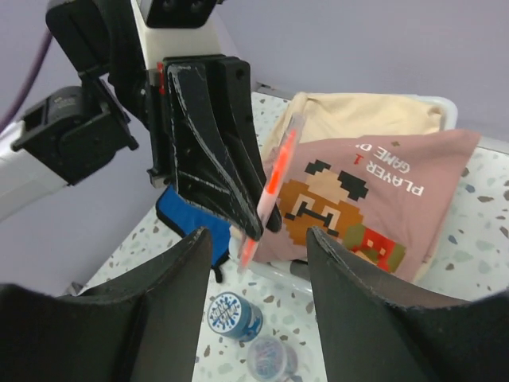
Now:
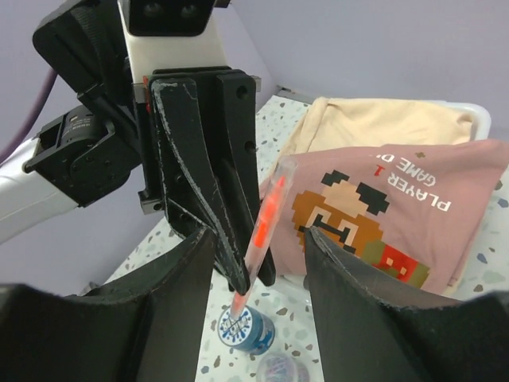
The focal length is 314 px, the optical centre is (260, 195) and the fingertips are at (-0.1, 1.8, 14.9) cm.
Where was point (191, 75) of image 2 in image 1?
[197, 60]
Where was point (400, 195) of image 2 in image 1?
[378, 182]
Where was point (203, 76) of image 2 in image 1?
[207, 61]
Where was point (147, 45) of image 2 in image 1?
[160, 36]
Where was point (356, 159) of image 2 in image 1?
[337, 149]
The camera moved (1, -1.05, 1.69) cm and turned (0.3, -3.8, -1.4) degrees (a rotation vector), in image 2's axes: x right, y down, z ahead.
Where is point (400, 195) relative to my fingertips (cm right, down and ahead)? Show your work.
In image 1: (378, 182)
Lens distortion: small
Without the rotation = (378, 182) rotated by (-0.3, 3.8, 1.4) degrees = (403, 187)
Shift in y = 187 - 195 = -8 px, too small to triangulate
Estimated depth ~ 35.9 cm
Right of the camera = (x - centre x) * depth / focal length = (400 - 260) * 35.9 / 314 = 16.0 cm
Down from the camera = (y - centre y) * depth / focal length = (195 - 195) * 35.9 / 314 = 0.0 cm
From the fingertips = (right, down, depth) - fingertips = (16.0, 0.0, 35.9) - (-0.1, 1.8, 14.9) = (16.1, -1.8, 21.0) cm
Between the fingers? no
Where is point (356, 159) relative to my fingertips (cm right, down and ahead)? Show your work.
In image 1: (337, 149)
Lens distortion: small
Without the rotation = (337, 149) rotated by (-0.3, 3.8, 1.4) degrees = (361, 152)
Shift in y = 152 - 159 = -7 px, too small to triangulate
Estimated depth ~ 37.2 cm
Right of the camera = (x - centre x) * depth / focal length = (356 - 260) * 37.2 / 314 = 11.4 cm
Down from the camera = (y - centre y) * depth / focal length = (159 - 195) * 37.2 / 314 = -4.3 cm
From the fingertips = (right, down, depth) - fingertips = (11.4, -4.3, 37.2) - (-0.1, 1.8, 14.9) = (11.5, -6.1, 22.3) cm
Between the fingers? no
